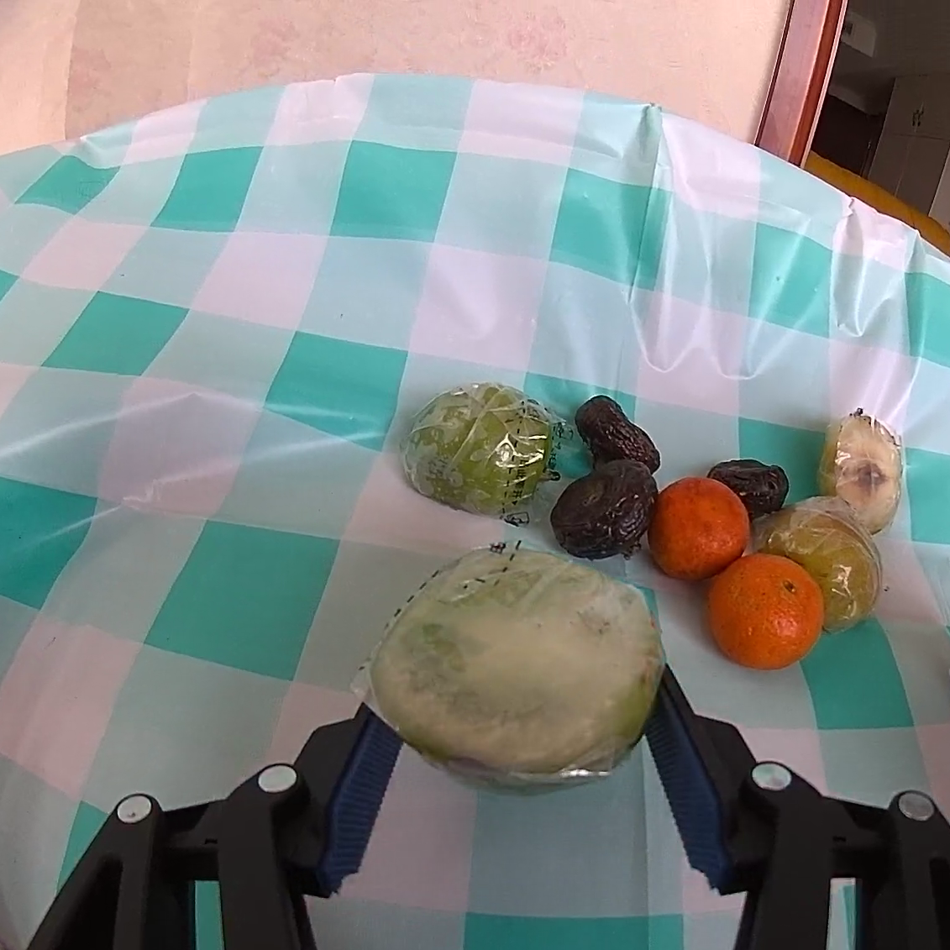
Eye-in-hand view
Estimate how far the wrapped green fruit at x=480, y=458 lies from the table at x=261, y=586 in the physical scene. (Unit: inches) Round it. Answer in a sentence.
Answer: It comes to 4 inches.
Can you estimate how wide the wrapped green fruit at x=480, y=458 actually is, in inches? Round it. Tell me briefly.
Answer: Around 2 inches, I'd say.
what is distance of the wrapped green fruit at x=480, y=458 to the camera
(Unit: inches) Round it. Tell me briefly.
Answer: Approximately 7 inches.
